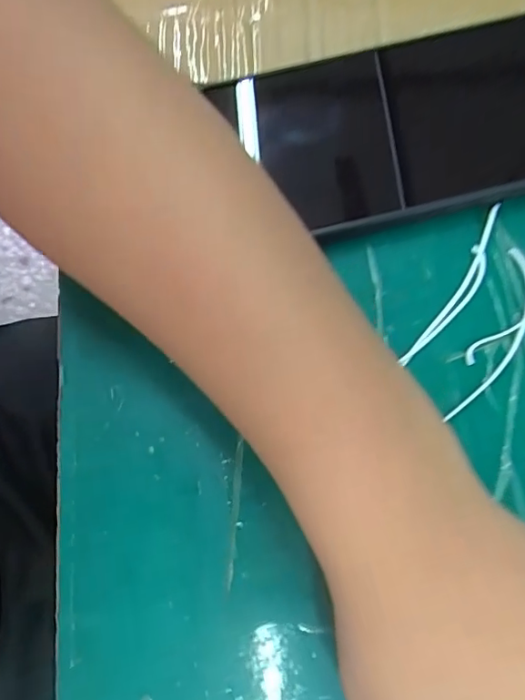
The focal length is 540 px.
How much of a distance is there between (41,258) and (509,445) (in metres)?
1.026

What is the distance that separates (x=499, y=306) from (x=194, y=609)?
0.515 feet

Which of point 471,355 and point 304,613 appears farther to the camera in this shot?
point 471,355

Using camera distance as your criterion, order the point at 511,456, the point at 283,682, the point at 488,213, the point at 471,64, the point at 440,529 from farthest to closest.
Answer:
the point at 471,64 → the point at 488,213 → the point at 511,456 → the point at 283,682 → the point at 440,529

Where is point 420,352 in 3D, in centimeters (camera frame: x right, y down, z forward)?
(5.9, 0.1, 20.3)

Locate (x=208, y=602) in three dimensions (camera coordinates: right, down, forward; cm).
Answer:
(-1.8, 8.4, 17.4)

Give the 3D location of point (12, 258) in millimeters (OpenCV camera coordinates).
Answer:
(-489, -177, 1049)

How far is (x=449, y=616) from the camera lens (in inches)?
4.65

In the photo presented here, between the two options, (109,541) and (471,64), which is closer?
(109,541)

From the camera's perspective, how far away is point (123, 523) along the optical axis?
18.0cm

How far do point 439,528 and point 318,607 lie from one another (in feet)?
0.218

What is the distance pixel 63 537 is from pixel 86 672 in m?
0.043

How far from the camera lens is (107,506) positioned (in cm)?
18.3

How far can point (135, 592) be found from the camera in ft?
0.567

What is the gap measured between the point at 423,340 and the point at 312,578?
0.312 feet

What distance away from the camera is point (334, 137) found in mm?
220

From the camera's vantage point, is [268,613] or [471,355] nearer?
[268,613]

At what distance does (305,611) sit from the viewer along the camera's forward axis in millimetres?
173

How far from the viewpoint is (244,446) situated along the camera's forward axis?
0.619 ft

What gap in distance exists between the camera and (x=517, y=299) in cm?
21.1

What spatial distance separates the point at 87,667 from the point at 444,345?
0.167 m

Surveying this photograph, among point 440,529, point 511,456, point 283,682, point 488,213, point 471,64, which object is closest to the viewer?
point 440,529

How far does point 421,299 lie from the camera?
0.210 metres
